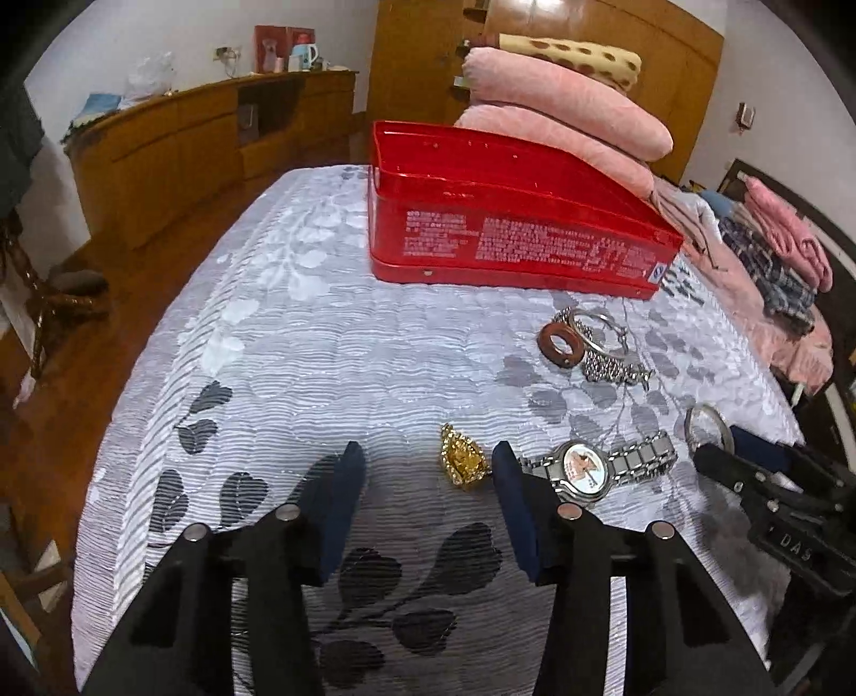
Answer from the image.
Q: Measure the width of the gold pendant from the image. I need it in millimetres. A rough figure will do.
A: 16 mm.
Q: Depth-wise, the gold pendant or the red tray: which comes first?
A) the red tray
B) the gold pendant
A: B
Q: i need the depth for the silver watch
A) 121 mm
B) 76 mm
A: A
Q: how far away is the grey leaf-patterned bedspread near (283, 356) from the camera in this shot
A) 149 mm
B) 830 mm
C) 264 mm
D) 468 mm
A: A
